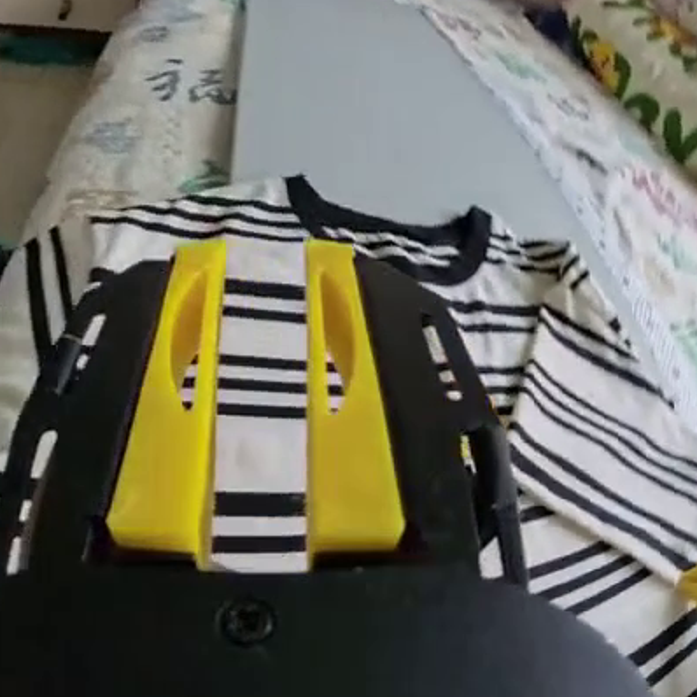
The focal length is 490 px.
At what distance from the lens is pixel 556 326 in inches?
22.57

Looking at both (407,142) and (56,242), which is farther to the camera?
(407,142)

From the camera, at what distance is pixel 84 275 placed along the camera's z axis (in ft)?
1.29

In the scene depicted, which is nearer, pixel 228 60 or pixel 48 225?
pixel 48 225

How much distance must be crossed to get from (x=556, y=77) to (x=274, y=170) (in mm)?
1409

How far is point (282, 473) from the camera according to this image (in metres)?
0.37

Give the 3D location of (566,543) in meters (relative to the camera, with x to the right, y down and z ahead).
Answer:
(0.190, 0.173, 0.402)

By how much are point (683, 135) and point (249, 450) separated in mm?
1823

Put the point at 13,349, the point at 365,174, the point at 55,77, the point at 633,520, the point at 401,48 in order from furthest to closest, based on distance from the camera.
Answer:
the point at 55,77 > the point at 401,48 > the point at 365,174 > the point at 633,520 > the point at 13,349

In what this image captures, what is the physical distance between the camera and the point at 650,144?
142.9 centimetres

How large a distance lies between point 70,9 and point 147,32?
1141mm

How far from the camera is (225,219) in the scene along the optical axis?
0.49m

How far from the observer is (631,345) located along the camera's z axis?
0.59 meters

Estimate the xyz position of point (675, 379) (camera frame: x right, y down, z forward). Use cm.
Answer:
(48.0, 6.7, 65.6)

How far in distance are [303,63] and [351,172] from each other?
1.117 feet

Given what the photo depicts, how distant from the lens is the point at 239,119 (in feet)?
1.99

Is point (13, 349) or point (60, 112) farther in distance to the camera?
point (60, 112)

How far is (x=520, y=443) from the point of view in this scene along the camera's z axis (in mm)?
447

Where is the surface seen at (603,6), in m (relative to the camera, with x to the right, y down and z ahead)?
(1.219, -1.414, 1.701)

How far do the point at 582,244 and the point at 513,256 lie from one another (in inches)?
8.43

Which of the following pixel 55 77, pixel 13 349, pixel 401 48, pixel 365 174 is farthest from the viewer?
pixel 55 77

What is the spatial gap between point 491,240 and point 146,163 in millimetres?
451

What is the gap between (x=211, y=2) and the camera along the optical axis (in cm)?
88.4
